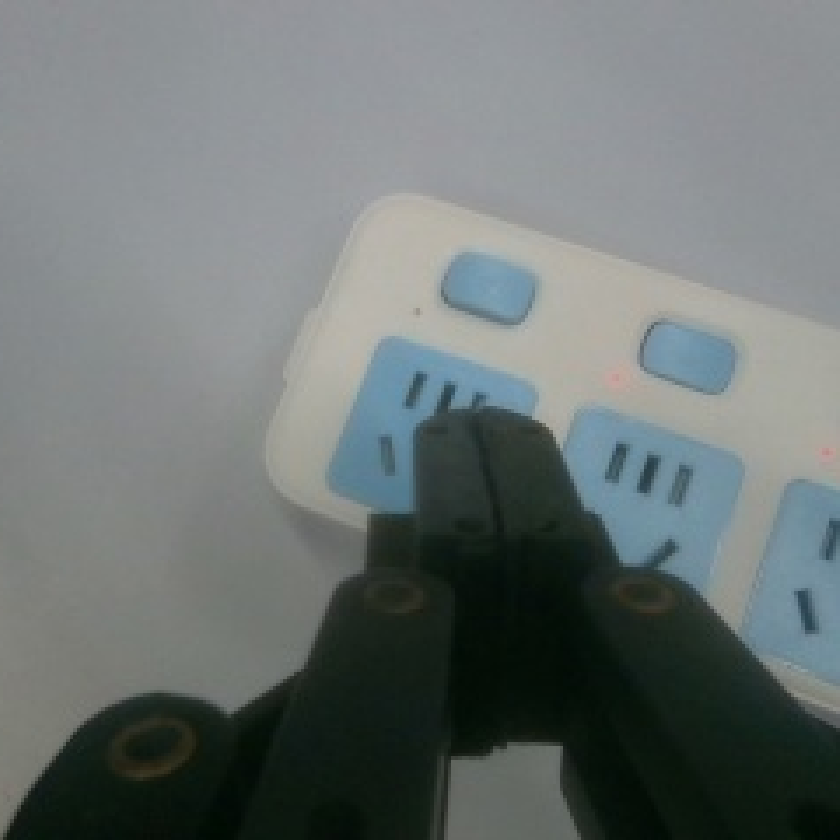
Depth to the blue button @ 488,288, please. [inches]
The blue button @ 488,288 sits about 6.2 in away.
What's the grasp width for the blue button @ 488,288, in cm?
1.3 cm or so.
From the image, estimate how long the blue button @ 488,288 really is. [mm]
Looks like 18 mm.
